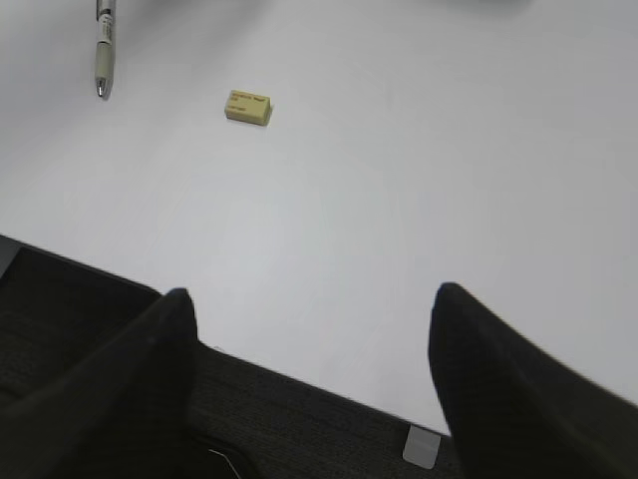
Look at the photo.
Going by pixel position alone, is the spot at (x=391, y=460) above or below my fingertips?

below

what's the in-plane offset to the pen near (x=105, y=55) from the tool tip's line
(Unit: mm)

left 168, then up 29

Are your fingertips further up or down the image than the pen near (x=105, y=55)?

down

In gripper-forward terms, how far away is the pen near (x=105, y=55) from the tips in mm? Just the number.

333

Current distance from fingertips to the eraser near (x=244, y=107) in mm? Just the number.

290

